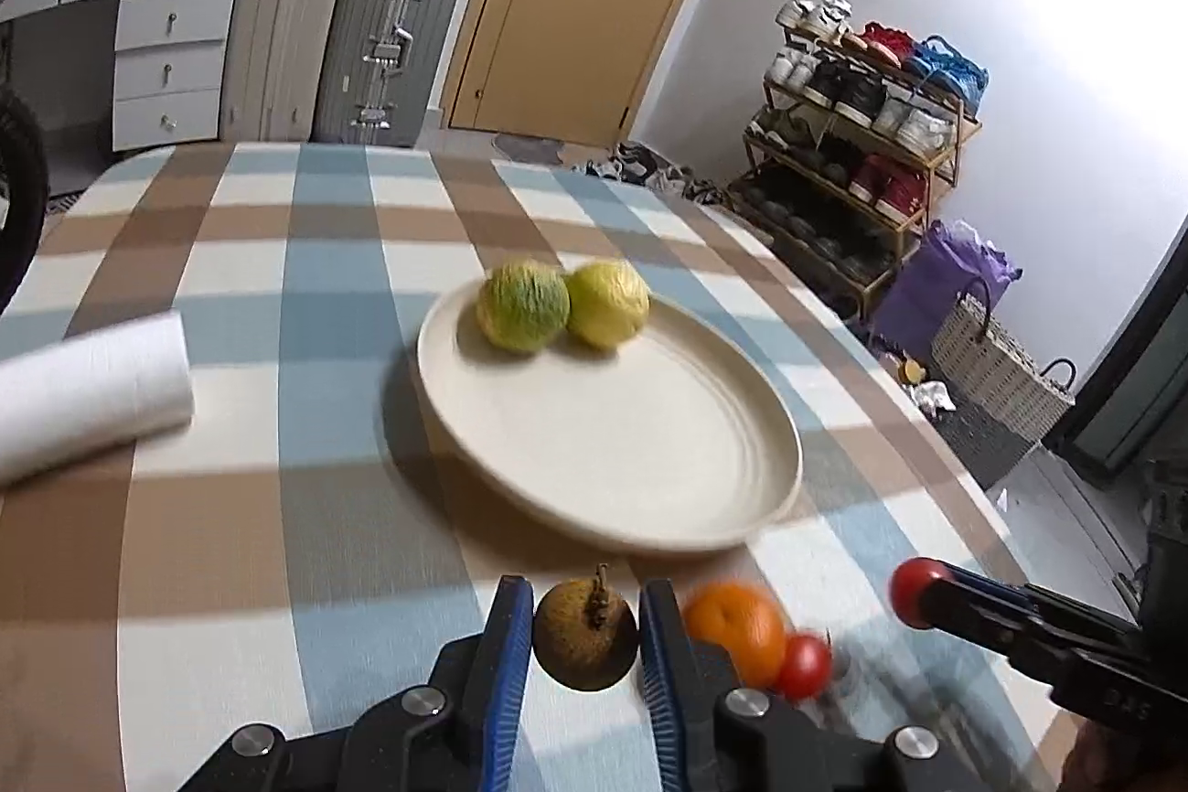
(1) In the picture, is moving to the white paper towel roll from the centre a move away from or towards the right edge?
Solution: Away from.
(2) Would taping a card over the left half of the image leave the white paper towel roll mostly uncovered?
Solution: No.
